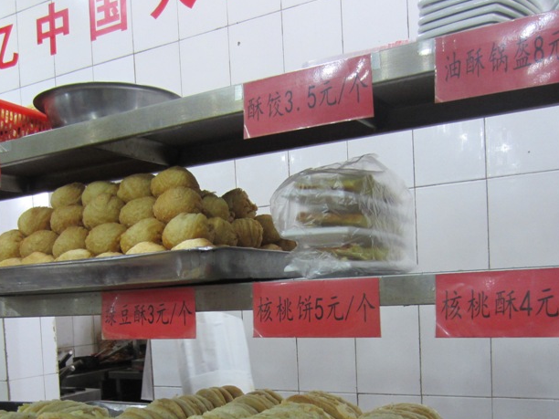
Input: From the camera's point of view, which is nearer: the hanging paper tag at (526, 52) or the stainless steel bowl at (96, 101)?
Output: the hanging paper tag
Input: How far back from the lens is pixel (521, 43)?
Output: roughly 105.0 cm
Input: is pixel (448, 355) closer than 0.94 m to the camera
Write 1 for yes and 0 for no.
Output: 0
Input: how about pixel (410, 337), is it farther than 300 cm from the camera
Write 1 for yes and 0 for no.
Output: 0
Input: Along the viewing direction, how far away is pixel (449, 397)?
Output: roughly 226.4 cm
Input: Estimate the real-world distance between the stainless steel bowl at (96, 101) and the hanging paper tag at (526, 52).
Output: roughly 74.4 cm
